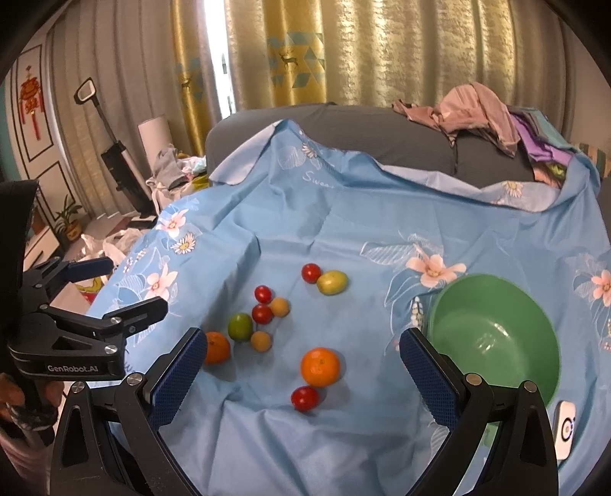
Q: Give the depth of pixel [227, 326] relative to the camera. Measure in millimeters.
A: 315
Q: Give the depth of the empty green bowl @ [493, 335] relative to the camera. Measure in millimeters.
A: 244
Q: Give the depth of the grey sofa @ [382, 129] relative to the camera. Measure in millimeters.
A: 529
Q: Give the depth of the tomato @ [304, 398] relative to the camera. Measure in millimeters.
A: 218
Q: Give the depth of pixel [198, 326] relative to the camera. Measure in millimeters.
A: 282
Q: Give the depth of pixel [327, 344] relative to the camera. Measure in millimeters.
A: 288
